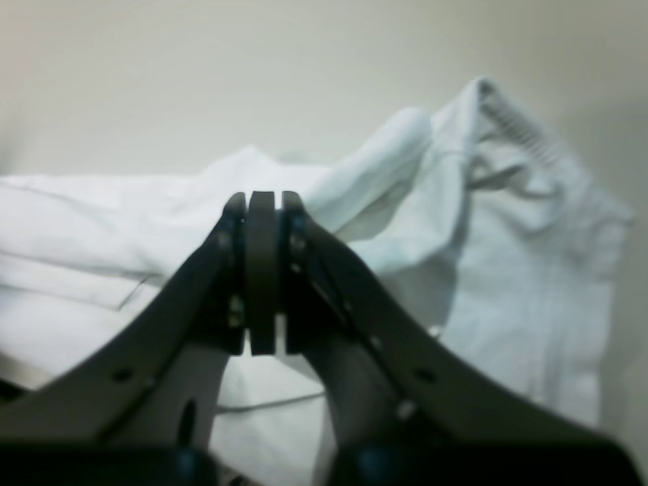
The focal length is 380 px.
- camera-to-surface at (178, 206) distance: 29.4 centimeters
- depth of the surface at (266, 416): 24.4 centimeters
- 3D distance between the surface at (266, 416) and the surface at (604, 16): 32.6 centimeters
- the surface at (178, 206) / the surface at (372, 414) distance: 26.6 centimeters
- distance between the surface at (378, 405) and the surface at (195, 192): 26.5 centimeters
